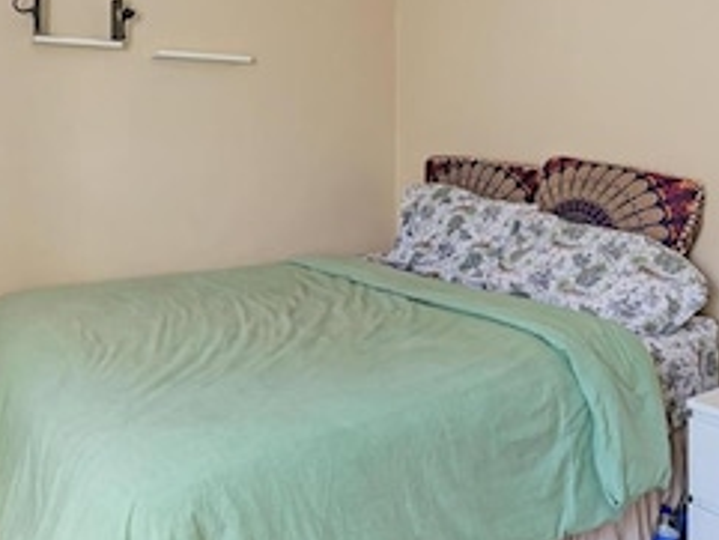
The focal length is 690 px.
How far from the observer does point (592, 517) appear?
2.04m

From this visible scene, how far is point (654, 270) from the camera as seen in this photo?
2491 millimetres

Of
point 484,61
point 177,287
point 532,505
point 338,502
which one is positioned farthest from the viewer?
point 484,61

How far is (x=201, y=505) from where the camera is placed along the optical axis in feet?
4.31

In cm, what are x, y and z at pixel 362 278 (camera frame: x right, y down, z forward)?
(-2, 1, 281)

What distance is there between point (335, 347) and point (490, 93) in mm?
1742

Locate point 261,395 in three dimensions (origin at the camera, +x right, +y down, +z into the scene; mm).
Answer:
(-244, 269, 1645)

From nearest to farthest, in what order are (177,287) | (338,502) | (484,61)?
(338,502), (177,287), (484,61)

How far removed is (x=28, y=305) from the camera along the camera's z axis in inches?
89.1

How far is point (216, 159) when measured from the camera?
313 centimetres

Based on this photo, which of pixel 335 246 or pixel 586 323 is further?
pixel 335 246

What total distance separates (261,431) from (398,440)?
33 cm

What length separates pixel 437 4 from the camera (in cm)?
343

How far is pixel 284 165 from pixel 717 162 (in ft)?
5.88

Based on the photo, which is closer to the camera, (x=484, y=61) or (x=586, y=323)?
(x=586, y=323)

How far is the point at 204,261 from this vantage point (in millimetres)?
3179

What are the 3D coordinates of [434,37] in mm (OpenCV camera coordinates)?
(358, -1214, 3475)

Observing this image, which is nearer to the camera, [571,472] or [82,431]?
[82,431]

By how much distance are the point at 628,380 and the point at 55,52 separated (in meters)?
2.30

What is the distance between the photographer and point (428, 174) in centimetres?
357

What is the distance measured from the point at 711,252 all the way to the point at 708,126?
0.43m

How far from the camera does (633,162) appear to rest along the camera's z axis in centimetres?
278

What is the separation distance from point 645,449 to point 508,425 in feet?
1.62
